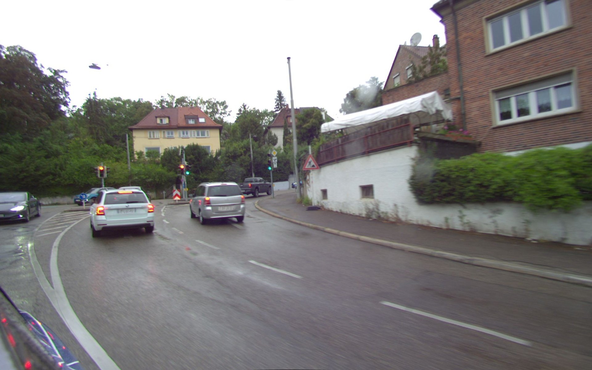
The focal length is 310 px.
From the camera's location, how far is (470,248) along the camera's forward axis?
7.58 metres

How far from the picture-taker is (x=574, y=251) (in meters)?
6.55

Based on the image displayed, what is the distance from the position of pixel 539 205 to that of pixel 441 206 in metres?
2.30

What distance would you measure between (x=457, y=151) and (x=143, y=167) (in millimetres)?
42710

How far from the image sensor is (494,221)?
779cm

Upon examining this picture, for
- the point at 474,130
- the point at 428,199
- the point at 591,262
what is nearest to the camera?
the point at 591,262

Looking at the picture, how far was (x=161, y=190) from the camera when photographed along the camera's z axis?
152 feet

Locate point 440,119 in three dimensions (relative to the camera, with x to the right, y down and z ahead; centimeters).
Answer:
(657, -276, 1357)

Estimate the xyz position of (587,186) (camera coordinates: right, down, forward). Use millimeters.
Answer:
(6030, 55, 6262)

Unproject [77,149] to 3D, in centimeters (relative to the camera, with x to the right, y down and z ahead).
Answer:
(-3055, -483, 4395)

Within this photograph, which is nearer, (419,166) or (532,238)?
(532,238)

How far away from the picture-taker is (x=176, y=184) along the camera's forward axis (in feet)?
163

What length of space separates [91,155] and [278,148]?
31778 mm

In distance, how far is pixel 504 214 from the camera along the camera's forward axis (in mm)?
7599

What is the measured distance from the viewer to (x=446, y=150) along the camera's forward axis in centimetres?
1060

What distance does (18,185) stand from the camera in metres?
37.5

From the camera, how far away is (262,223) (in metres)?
13.4

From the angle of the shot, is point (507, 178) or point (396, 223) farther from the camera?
point (396, 223)

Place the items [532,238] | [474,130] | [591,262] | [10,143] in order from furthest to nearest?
[10,143] > [474,130] > [532,238] > [591,262]

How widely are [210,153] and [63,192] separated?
2343 centimetres

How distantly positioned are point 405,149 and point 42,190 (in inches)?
1813

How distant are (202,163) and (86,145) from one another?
22356 mm

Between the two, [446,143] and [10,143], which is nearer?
[446,143]
